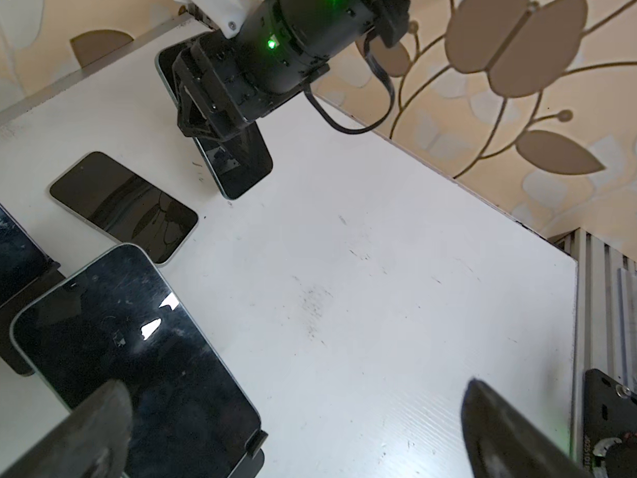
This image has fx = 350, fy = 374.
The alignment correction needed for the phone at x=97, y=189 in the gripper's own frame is 0.21 m to the left and 0.07 m down.
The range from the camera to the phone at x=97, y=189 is 0.38 m.
